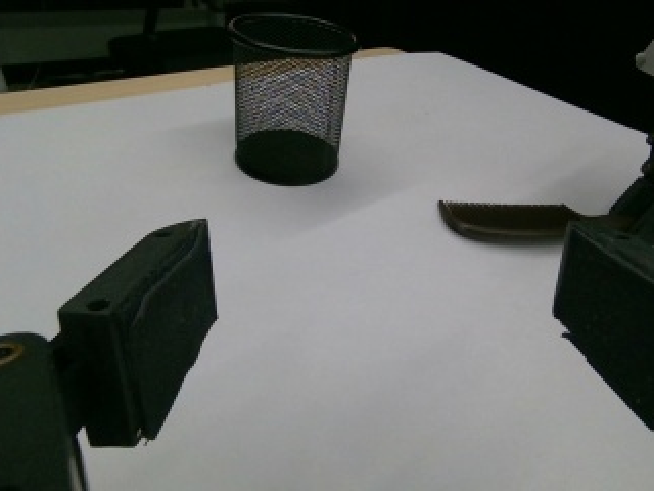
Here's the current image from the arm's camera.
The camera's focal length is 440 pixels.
Input: please estimate depth for pixel 497,189
I need it in millimetres.
Output: 367 millimetres.
Input: please estimate depth for pixel 113,416
I need it in millimetres.
Output: 74 millimetres.
Input: please estimate depth for pixel 25,82
I need it in millimetres.
Output: 1680 millimetres.
Input: please estimate depth for pixel 567,142
I need it in millimetres.
Output: 464 millimetres.
